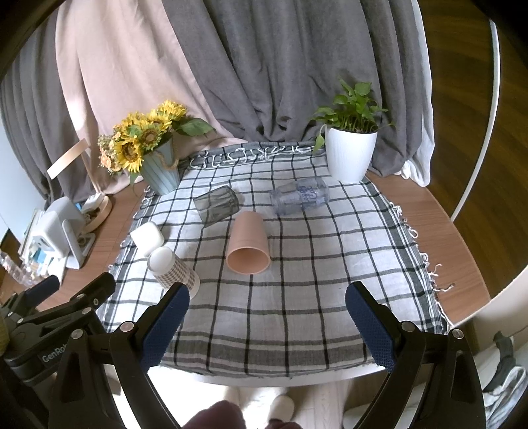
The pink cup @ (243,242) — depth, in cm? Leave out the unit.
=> 33.5
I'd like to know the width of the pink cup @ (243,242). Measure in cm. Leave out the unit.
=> 6.7
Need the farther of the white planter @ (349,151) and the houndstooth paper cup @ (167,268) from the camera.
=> white planter
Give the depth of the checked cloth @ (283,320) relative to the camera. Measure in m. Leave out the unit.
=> 0.303
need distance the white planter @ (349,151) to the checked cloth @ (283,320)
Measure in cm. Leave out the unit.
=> 40.7
